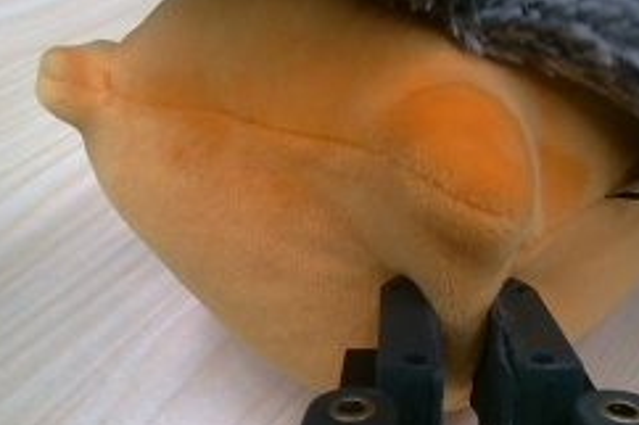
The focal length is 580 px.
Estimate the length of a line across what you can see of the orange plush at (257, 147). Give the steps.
Real size ≈ 12.6 cm
Edge pixels: (52, 52), (608, 310)
Apparent size = √((608 − 52)² + (310 − 52)²) = 613 px
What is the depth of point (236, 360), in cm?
16.9
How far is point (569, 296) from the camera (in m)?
0.117
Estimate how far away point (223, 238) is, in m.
0.102
